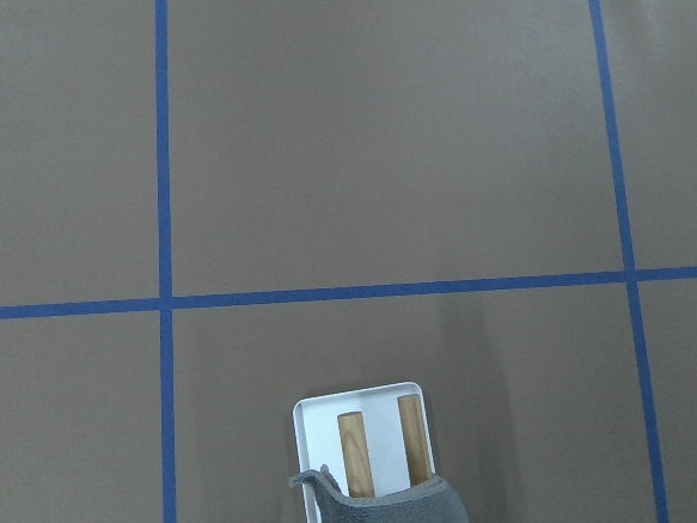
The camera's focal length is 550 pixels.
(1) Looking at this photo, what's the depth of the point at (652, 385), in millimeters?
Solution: 478mm.
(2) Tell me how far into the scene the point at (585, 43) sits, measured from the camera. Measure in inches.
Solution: 20.3in.
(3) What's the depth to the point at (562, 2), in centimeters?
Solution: 52.0cm.
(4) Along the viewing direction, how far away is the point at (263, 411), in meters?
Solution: 0.446m.
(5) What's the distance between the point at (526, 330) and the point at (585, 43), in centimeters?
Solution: 27.4cm.
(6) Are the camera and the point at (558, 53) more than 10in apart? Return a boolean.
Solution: True
